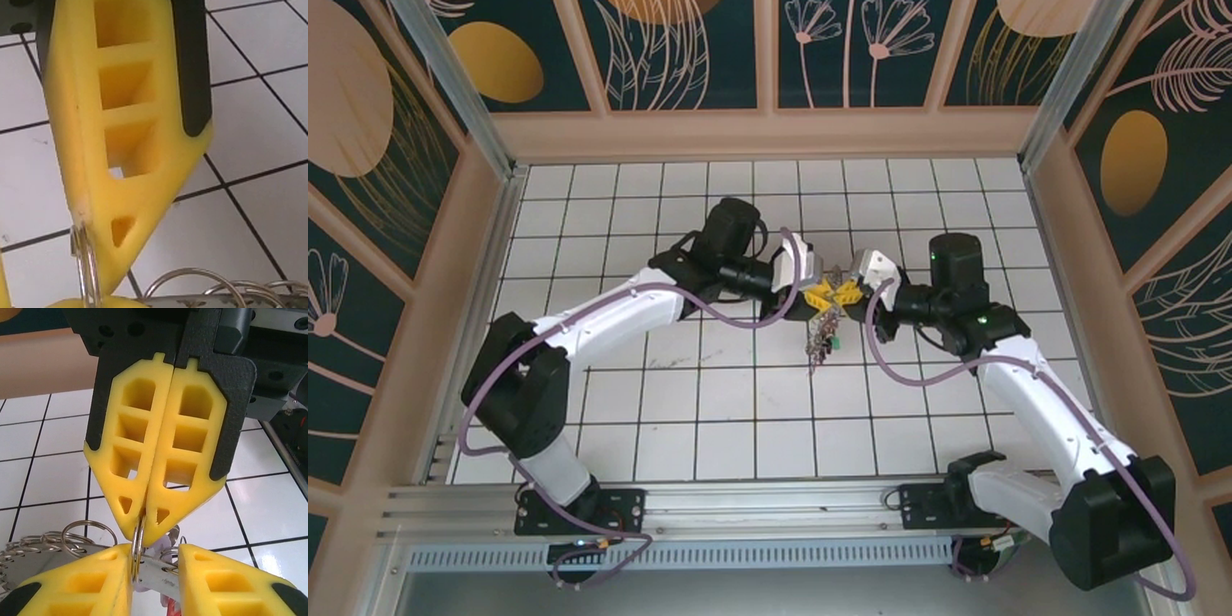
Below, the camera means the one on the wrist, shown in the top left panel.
The spot at x=268, y=40 is at a depth of 521 mm.
The depth of the spot at x=261, y=42 is 517 mm.
Along the optical axis, the spot at x=50, y=267 is offset behind the spot at x=157, y=48 by 226 mm.
The spot at x=54, y=166 appears at a camera distance of 372 mm.
The spot at x=304, y=270 is at a depth of 361 mm.
The depth of the spot at x=269, y=112 is 455 mm.
